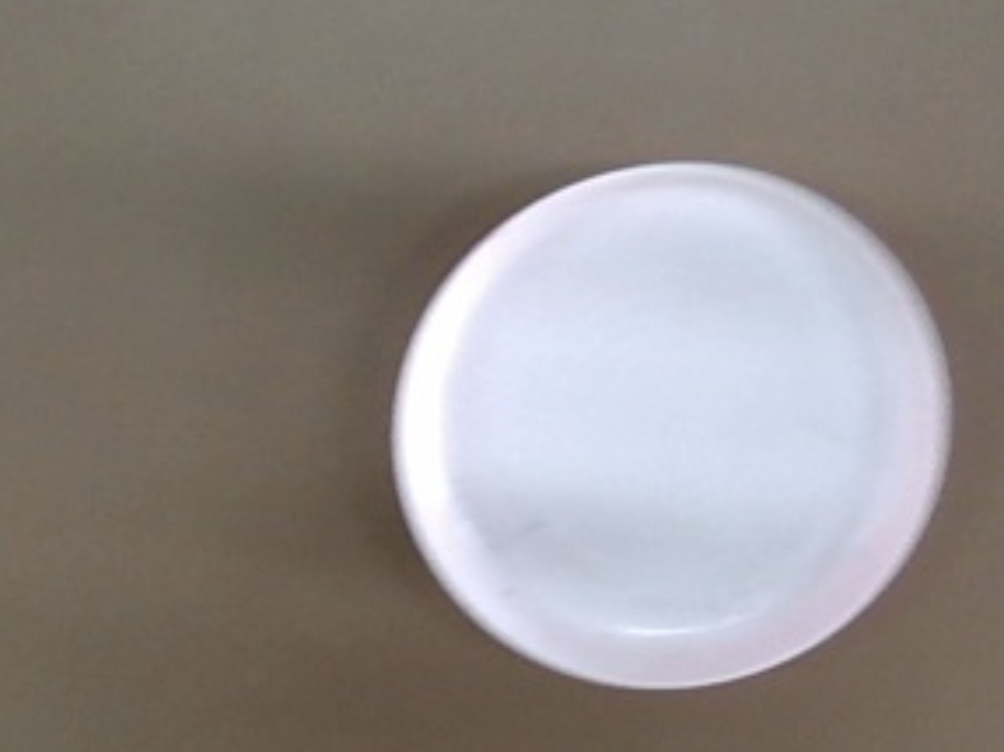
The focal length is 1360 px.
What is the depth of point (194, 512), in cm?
48.2
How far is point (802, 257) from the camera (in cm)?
45.3
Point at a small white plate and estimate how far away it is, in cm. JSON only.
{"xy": [673, 396], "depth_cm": 47.1}
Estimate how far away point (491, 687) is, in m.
0.509
